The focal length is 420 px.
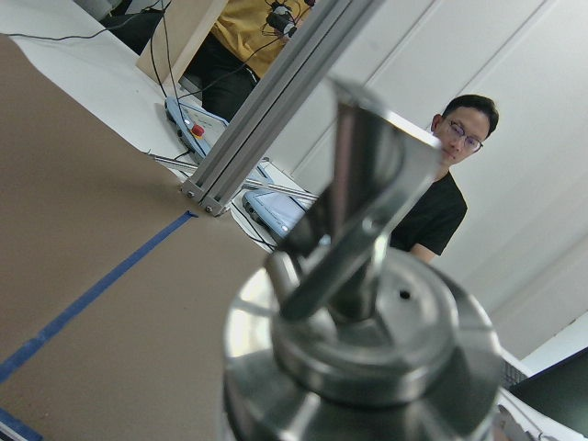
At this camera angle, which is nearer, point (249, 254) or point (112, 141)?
point (112, 141)

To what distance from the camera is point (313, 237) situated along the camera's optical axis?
0.526 ft

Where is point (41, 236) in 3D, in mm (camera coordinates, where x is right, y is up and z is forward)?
(-214, -15, 359)

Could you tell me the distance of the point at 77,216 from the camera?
0.41 meters

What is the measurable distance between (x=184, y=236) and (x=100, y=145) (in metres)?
0.15

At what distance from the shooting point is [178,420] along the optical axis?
1.109 feet

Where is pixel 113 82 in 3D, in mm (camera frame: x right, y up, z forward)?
(-380, 288, 891)

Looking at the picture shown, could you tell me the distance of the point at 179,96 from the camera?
1.09 meters

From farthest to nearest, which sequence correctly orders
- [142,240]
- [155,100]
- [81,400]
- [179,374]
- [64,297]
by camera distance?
[155,100]
[142,240]
[179,374]
[64,297]
[81,400]

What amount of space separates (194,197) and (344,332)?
483mm

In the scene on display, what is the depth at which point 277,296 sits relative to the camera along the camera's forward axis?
0.526ft

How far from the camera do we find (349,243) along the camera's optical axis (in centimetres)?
13.9

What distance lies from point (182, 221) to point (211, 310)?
0.13 metres

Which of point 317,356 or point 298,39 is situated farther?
point 298,39

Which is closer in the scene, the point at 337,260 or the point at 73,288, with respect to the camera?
the point at 337,260

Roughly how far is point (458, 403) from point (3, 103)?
1.628 ft

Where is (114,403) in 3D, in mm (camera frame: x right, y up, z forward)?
(-131, -134, 307)

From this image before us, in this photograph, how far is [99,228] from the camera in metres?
0.42

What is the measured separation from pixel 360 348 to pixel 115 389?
24.8cm

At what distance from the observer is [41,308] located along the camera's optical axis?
0.32 metres

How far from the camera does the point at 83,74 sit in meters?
0.83

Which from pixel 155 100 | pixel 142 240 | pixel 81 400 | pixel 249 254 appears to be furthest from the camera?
pixel 155 100

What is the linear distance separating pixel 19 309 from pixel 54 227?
95 mm
